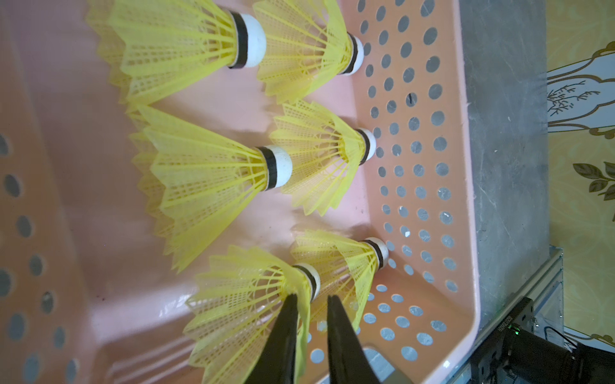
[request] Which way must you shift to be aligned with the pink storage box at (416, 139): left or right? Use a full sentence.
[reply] Measured against the claw, the pink storage box at (416, 139) lies right.
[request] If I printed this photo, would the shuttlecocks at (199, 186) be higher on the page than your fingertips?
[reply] Yes.
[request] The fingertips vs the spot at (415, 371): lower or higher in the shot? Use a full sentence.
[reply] In the shot, the fingertips appear higher than the spot at (415, 371).
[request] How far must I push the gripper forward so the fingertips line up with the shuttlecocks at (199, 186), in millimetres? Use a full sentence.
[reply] The approach depth from the fingertips to the shuttlecocks at (199, 186) is about 21 millimetres.
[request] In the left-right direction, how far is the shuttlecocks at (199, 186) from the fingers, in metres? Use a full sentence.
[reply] The lateral shift required before the jaws line up with the shuttlecocks at (199, 186) is 0.048 metres left.
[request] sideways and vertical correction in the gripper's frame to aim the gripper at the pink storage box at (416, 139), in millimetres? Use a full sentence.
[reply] The alignment correction needed for the pink storage box at (416, 139) in gripper coordinates is 72 millimetres right and 49 millimetres up.
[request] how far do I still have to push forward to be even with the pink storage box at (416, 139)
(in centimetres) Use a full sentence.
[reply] Only counting the approach direction, the pink storage box at (416, 139) is forward of the fingertip plane by 8.1 centimetres.
